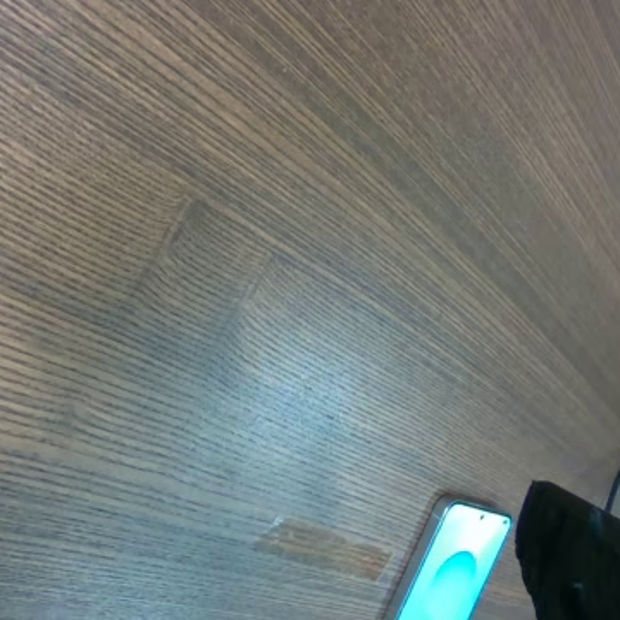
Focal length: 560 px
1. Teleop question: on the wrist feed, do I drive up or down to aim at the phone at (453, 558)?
Down.
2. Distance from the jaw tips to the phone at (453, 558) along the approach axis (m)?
About 0.138 metres.
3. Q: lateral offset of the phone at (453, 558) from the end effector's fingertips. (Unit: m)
Right by 0.105 metres.
